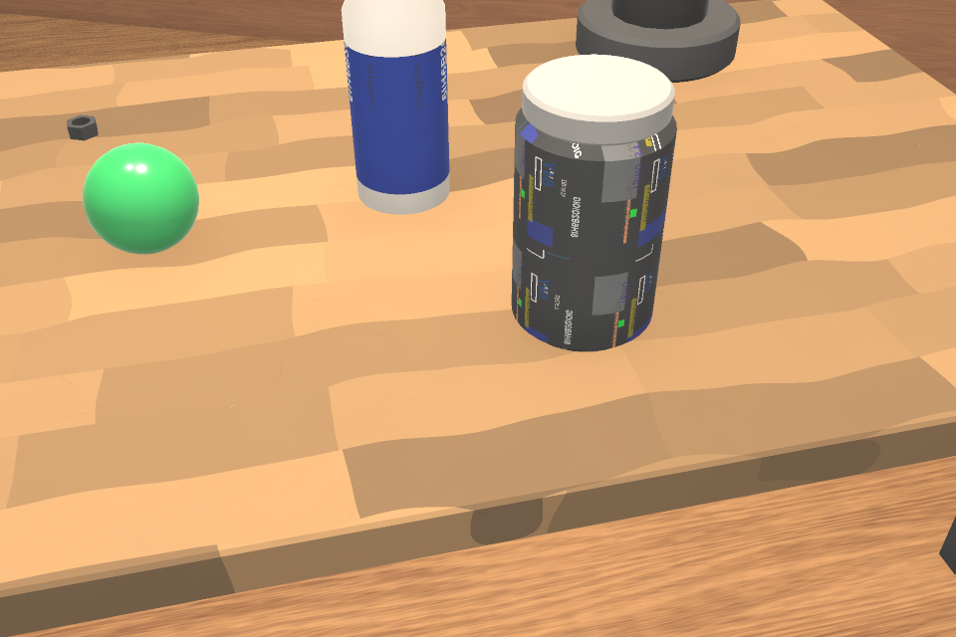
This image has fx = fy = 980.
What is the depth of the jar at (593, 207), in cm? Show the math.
Actual size: about 14.9 cm
Opposite edges: (590, 351), (597, 55)
Size in pixels = sqrt((597 - 590)^2 + (351 - 55)^2) = 296 px
Distance from the camera = focal length * actual size / size in pixels = 980 * 14.9 / 296 = 49.3 cm
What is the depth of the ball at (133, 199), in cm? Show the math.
Actual size: about 6.4 cm
Opposite edges: (83, 199), (198, 199)
Size in pixels = 198 - 83 = 115 px
Distance from the camera = focal length * actual size / size in pixels = 980 * 6.4 / 115 = 54.5 cm
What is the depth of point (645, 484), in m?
0.458
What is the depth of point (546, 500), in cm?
44.8
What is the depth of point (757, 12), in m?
0.906
